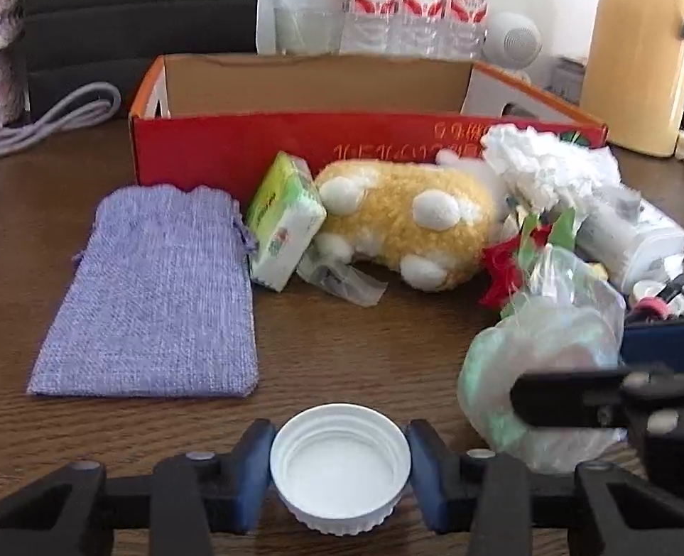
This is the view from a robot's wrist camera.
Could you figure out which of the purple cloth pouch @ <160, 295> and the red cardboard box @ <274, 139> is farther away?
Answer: The red cardboard box.
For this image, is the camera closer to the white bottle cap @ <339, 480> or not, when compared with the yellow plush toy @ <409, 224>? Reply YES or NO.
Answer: YES.
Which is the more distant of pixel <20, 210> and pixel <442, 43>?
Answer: Pixel <442, 43>.
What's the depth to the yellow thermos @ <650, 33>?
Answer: 49.2 cm.
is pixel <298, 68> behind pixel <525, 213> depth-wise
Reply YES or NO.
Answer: YES.
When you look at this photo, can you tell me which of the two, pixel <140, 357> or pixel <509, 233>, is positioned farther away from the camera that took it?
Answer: Pixel <509, 233>.
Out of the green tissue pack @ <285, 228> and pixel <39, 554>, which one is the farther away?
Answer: The green tissue pack @ <285, 228>.
